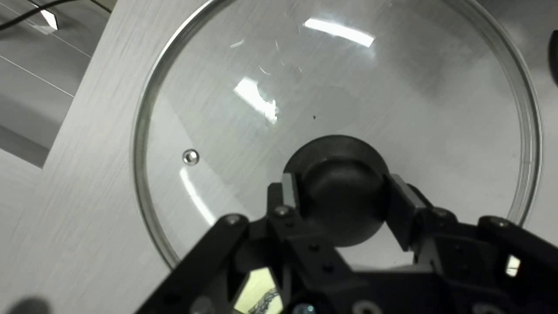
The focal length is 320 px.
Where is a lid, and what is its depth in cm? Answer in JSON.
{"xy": [398, 73], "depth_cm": 34.0}
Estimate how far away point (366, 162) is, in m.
0.154
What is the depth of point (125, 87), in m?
0.342
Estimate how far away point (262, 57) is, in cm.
33.1
